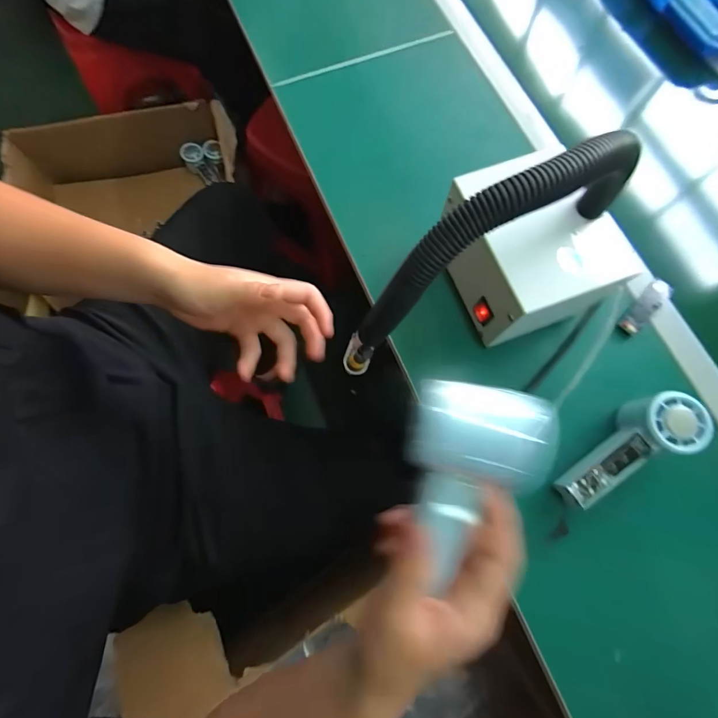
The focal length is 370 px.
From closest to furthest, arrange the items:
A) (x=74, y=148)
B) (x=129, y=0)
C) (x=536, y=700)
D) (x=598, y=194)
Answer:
1. (x=598, y=194)
2. (x=536, y=700)
3. (x=129, y=0)
4. (x=74, y=148)

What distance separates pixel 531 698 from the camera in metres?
0.572

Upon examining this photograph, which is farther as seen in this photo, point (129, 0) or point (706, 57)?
point (129, 0)

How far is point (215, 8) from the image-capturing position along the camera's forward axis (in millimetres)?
830

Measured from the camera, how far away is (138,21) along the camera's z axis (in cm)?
88.4

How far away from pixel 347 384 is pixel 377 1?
2.978 feet

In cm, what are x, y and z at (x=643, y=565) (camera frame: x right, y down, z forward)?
(37.8, 27.4, 48.3)

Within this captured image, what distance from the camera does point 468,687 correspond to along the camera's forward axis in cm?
66.8

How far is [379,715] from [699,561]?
0.483 metres

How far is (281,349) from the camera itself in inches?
14.68

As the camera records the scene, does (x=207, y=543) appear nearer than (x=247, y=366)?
No

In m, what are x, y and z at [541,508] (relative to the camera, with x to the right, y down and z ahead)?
(0.197, 0.161, 0.393)

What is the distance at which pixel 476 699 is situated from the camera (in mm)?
648

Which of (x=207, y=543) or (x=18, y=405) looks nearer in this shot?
(x=18, y=405)

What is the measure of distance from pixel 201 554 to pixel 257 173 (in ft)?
2.873

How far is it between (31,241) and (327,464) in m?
0.448

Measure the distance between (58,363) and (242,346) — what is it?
162 millimetres

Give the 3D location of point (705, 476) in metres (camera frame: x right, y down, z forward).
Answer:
(0.483, 0.164, 0.505)

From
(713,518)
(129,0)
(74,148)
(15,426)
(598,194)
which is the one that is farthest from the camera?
(74,148)

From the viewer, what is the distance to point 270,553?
506 millimetres

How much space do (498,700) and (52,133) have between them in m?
1.564

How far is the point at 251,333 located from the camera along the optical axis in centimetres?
37.8

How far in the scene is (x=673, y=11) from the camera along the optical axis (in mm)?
571
